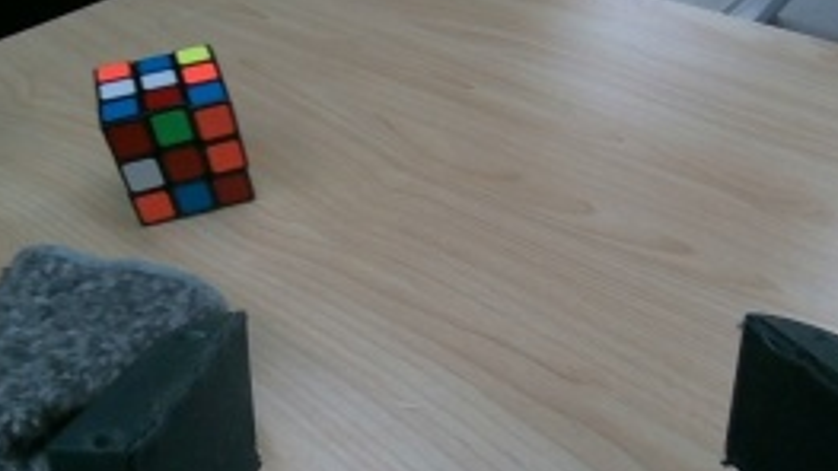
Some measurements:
will need to grip the scrambled puzzle cube at (167,112), how wide is it
A rough figure will do.
0.05 meters.
In terms of distance to the camera, which is greater: the scrambled puzzle cube at (167,112) or the grey fuzzy cloth at (78,310)?
The scrambled puzzle cube.
distance the grey fuzzy cloth at (78,310) and the scrambled puzzle cube at (167,112)
A rough figure will do.
0.12 meters.
